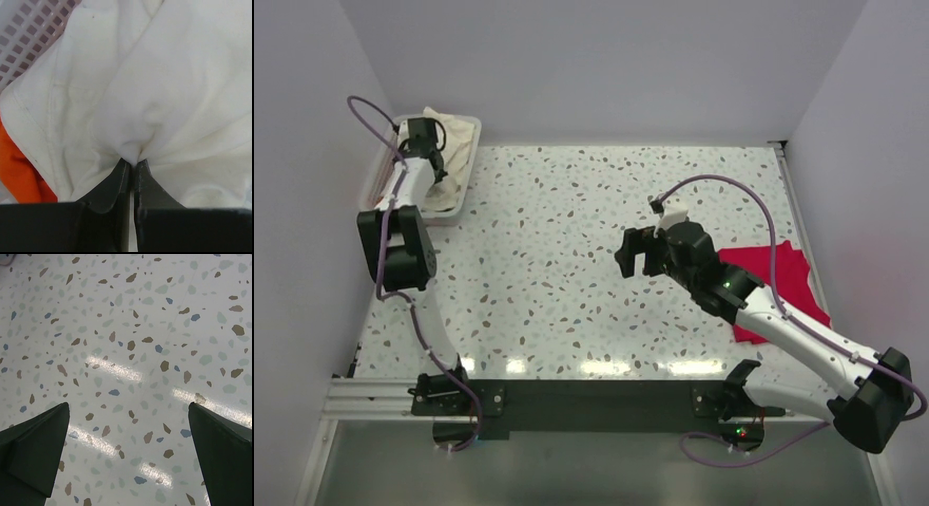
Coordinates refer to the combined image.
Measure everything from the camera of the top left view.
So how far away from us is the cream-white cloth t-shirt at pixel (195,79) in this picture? 5.3 inches
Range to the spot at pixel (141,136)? 5.4 inches
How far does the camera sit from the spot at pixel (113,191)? 3.4 inches
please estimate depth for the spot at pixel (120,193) 3.3 inches
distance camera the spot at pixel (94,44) 6.1 inches
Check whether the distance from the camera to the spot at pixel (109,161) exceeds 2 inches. yes
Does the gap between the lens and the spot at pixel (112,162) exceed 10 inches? no
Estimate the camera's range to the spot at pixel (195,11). 5.3 inches
